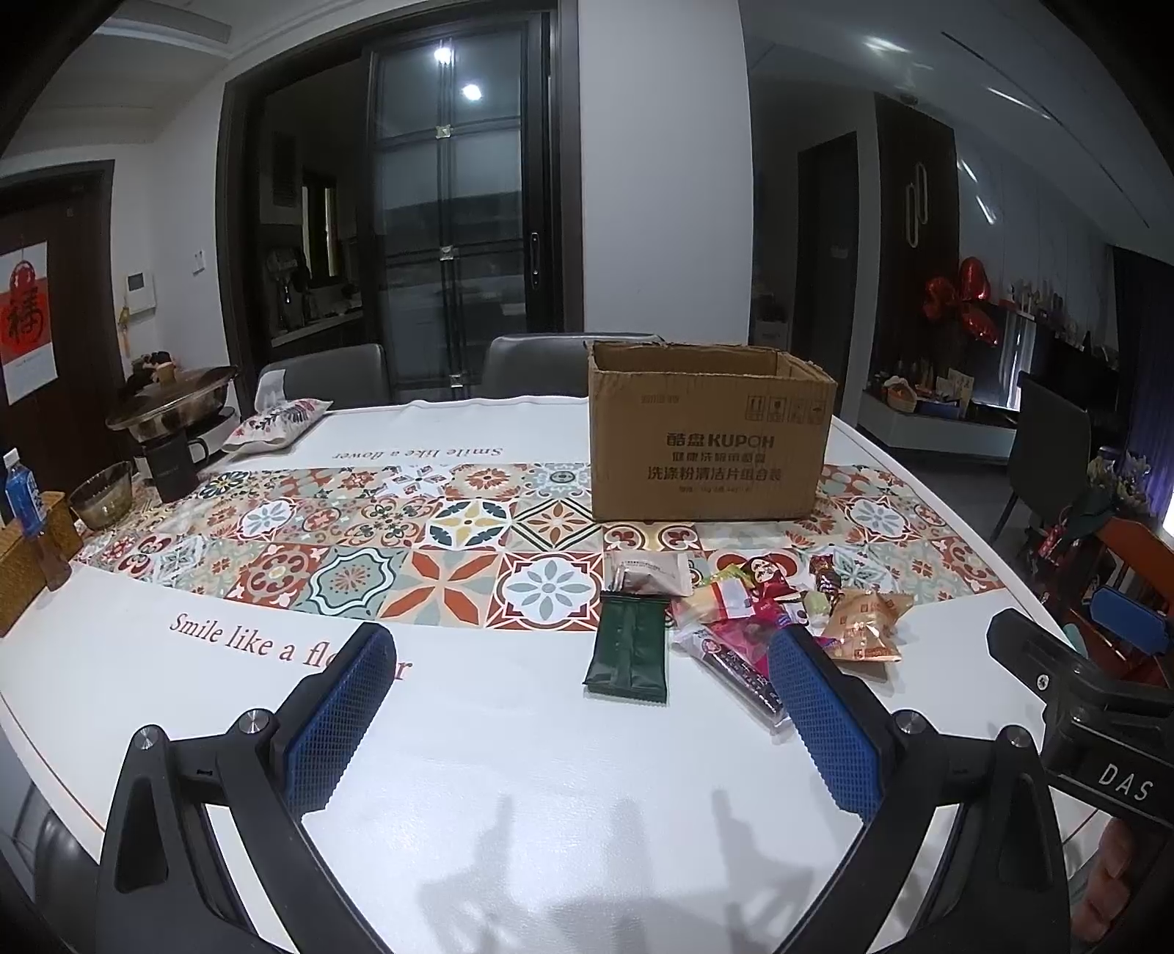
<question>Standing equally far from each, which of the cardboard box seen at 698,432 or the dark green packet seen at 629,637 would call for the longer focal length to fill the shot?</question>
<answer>The dark green packet</answer>
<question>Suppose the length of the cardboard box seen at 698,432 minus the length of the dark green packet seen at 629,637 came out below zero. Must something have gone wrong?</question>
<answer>Yes</answer>
